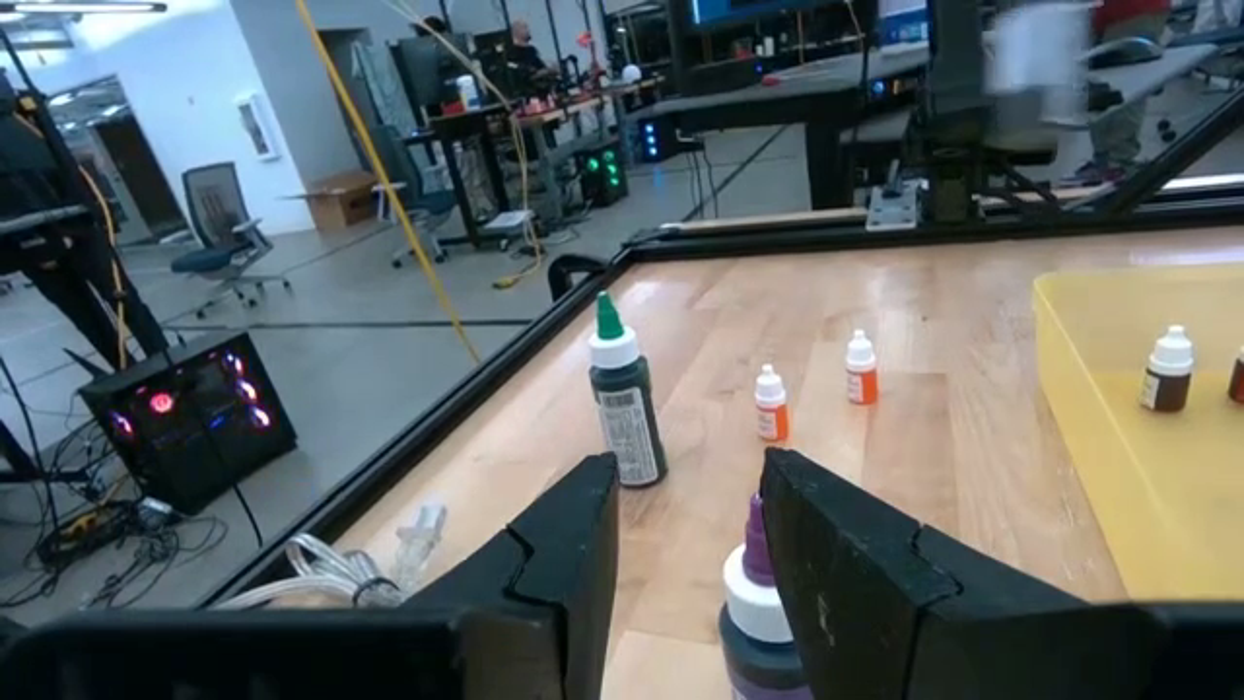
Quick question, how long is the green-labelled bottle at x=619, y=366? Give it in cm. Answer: 12.0 cm
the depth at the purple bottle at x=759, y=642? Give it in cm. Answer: 21.7 cm
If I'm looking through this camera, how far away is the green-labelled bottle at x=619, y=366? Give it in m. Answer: 0.353 m
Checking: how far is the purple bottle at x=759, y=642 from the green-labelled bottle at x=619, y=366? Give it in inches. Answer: 6.8 in
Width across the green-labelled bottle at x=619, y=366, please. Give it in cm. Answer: 3.3 cm
